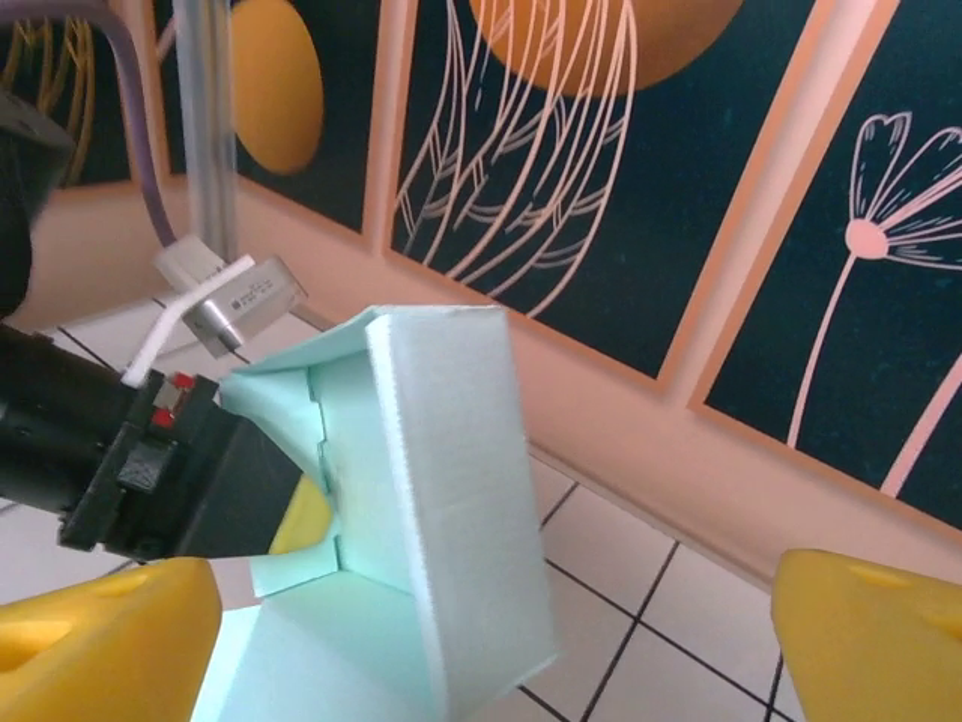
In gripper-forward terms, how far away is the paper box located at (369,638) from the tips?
The paper box located at (369,638) is 8 centimetres ahead.
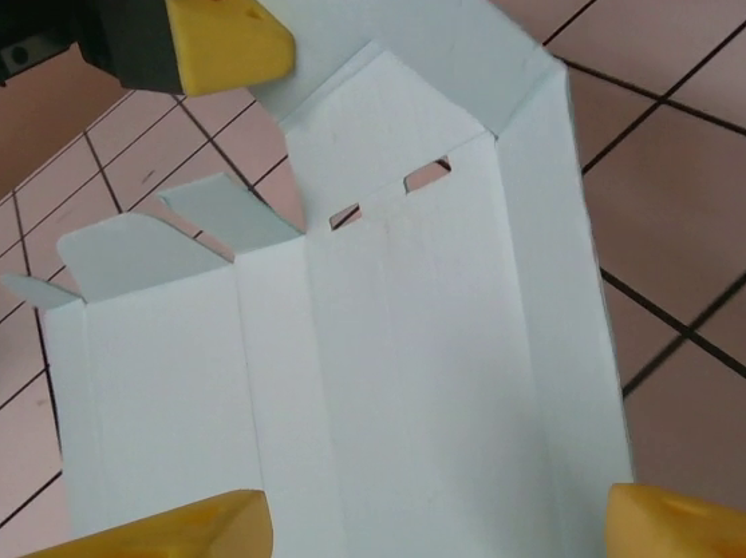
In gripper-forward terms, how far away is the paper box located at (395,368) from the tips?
The paper box located at (395,368) is 9 centimetres ahead.
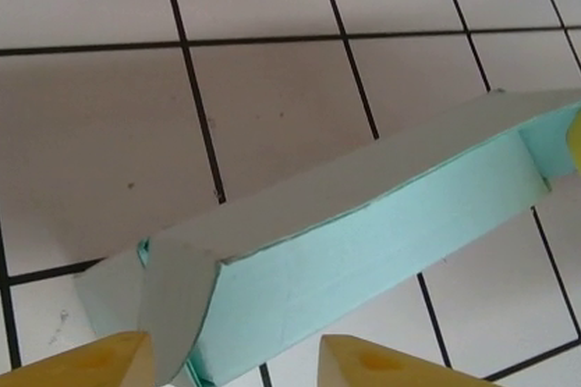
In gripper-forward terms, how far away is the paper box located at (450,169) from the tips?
The paper box located at (450,169) is 9 centimetres ahead.
